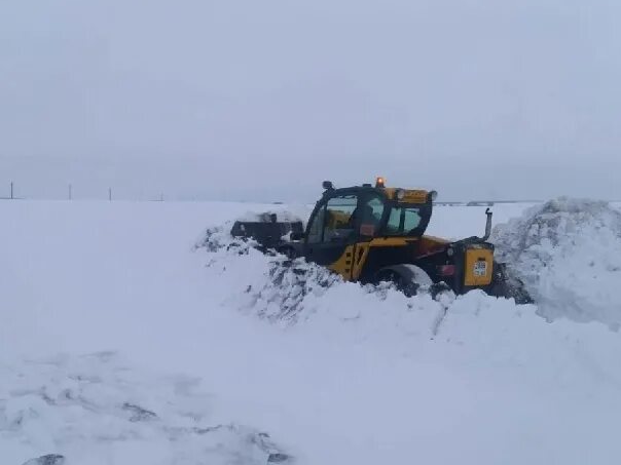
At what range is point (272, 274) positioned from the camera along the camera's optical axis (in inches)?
350

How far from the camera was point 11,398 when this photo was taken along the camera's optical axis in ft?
16.0

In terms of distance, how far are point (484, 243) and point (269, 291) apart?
3255 millimetres

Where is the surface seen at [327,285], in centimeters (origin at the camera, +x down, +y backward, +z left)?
(71, -785, -22)

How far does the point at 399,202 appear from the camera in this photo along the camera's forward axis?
343 inches

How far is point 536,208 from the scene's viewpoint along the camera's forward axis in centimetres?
1230

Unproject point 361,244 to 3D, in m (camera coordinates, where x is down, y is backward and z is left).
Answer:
(0.18, -8.57, -0.73)

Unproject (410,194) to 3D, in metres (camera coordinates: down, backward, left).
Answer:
(-0.56, -8.78, -1.48)

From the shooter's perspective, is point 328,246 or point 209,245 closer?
point 328,246

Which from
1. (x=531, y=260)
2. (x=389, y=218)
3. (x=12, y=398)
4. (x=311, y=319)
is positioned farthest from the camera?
(x=531, y=260)

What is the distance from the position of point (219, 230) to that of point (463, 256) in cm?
703

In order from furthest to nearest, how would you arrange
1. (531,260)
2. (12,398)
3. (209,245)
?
(209,245) → (531,260) → (12,398)

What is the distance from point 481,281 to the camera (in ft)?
28.2

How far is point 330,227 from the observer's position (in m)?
9.28

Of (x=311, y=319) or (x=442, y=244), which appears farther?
(x=442, y=244)

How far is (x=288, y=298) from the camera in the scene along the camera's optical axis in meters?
8.09

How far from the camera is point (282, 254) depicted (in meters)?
10.3

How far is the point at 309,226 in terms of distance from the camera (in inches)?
373

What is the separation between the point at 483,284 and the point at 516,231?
12.4ft

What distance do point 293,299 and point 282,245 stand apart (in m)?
2.70

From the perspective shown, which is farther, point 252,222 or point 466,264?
point 252,222

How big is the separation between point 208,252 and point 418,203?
5.30 metres

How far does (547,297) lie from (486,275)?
135cm
